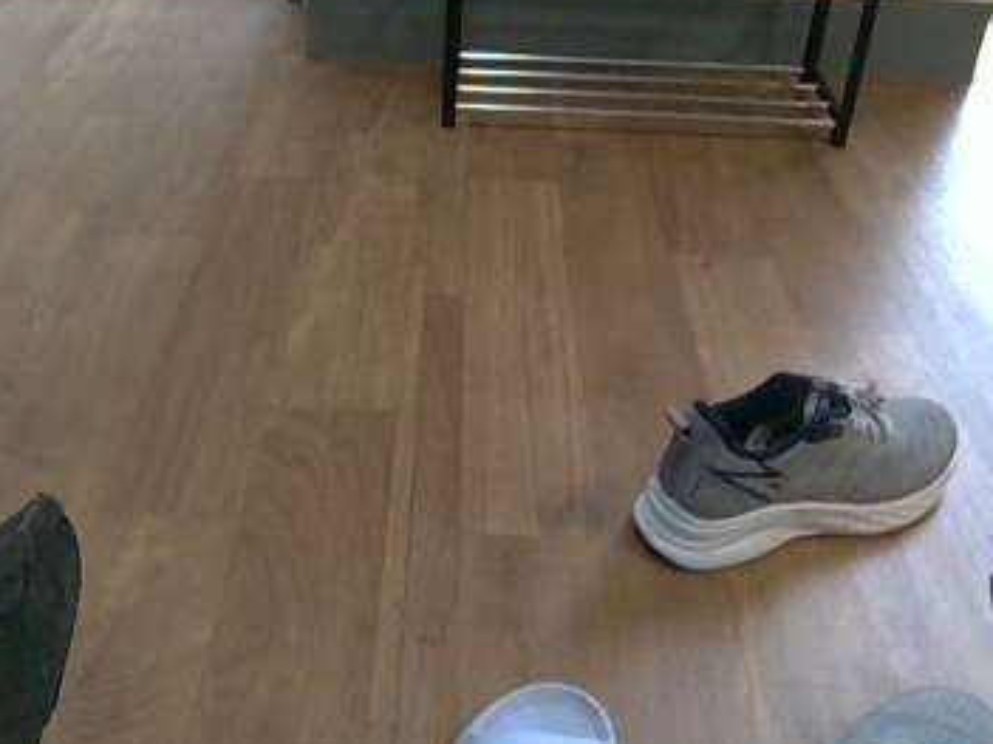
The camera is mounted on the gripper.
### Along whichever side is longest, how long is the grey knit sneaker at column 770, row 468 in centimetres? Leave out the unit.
23.5

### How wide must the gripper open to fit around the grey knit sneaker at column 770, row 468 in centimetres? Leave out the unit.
11.1

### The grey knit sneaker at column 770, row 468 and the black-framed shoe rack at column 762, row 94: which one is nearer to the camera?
grey knit sneaker

